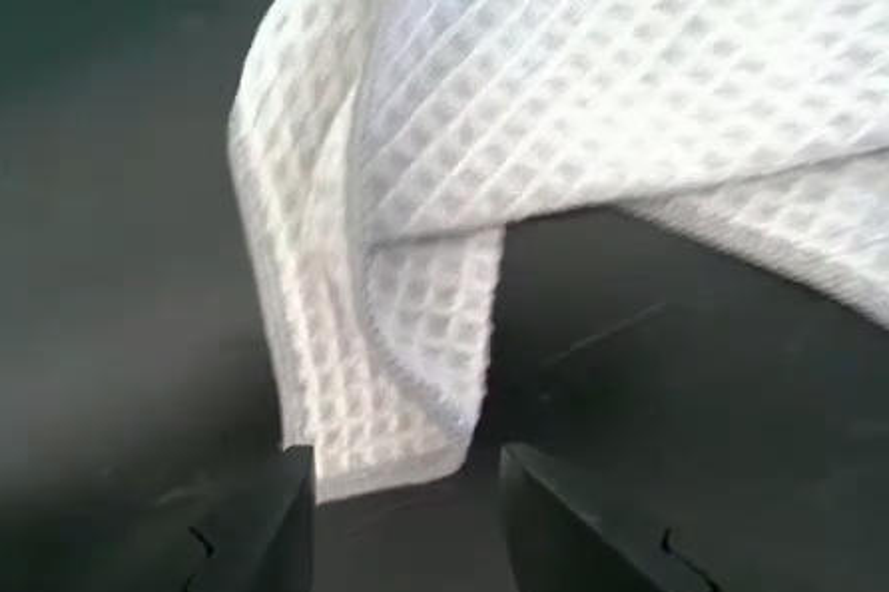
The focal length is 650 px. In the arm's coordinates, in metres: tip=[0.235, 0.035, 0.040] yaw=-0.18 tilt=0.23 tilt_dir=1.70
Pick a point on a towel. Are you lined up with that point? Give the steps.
Towel: at (756, 120)
Spot straight below the gripper: (408, 428)
Offset right in the picture ≈ 0.070 m
Offset up in the picture ≈ 0.066 m
Picture right, in the arm's axes = (cos(yaw), sin(yaw)) = (cos(-0.18), sin(-0.18)) = (0.984, -0.179)
Picture up, in the arm's axes = (-sin(yaw), cos(yaw)) = (0.179, 0.984)
Move = offset right × picture right + offset up × picture up = 0.070 × (0.984, -0.179) + 0.066 × (0.179, 0.984) = (0.081, 0.052) m
Target = tip + move = (0.235, 0.035) + (0.081, 0.052) = (0.316, 0.087) m
Length of the move = √(0.081² + 0.052²) = 0.096 m
Lined up (within 0.02 m)? 0.096 ≥ 0.02, so no
